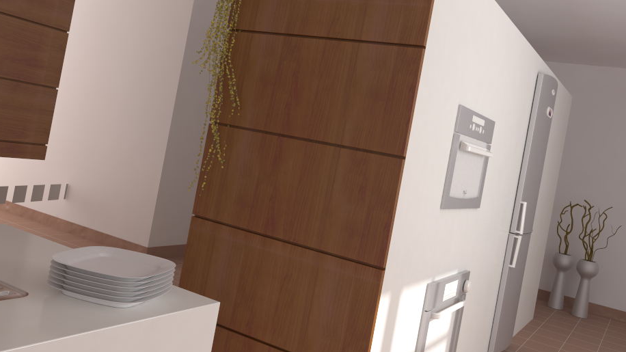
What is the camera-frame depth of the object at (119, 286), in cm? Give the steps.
Edges: (48, 277), (171, 281)
Real size across the line of sight ≈ 26.5 cm
Size in pixels = sqrt((171 - 48)^2 + (281 - 277)^2) = 123 px
Focal length ≈ 610 px
Distance = focal length * real size / size in pixels = 610 * 26.5 / 123 = 131.4 cm
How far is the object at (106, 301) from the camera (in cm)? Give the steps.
Edges: (60, 290), (170, 289)
Real size across the line of sight ≈ 23.7 cm
Size in pixels = sqrt((170 - 60)^2 + (290 - 289)^2) = 110 px
Distance = focal length * real size / size in pixels = 610 * 23.7 / 110 = 131.4 cm
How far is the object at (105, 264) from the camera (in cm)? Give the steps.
Edges: (55, 253), (166, 272)
Real size across the line of sight ≈ 24.2 cm
Size in pixels = sqrt((166 - 55)^2 + (272 - 253)^2) = 113 px
Distance = focal length * real size / size in pixels = 610 * 24.2 / 113 = 130.6 cm
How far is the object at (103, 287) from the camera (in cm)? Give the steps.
Edges: (49, 283), (171, 285)
Real size across the line of sight ≈ 26.5 cm
Size in pixels = sqrt((171 - 49)^2 + (285 - 283)^2) = 122 px
Distance = focal length * real size / size in pixels = 610 * 26.5 / 122 = 132.5 cm
